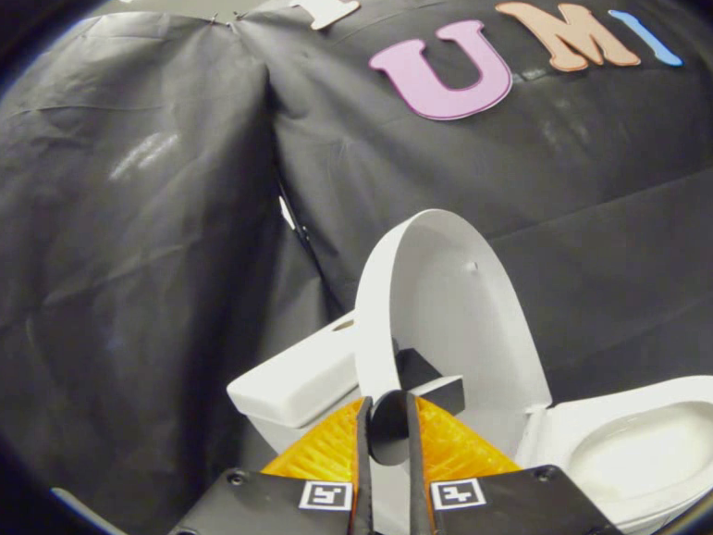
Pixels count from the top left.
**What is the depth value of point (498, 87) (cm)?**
roughly 51.3 cm

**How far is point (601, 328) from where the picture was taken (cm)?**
roughly 52.9 cm

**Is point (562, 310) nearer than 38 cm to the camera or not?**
no

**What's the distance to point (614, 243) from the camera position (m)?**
roughly 0.492 m

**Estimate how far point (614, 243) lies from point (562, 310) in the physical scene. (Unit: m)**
roughly 0.219 m

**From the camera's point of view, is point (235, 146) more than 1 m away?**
no

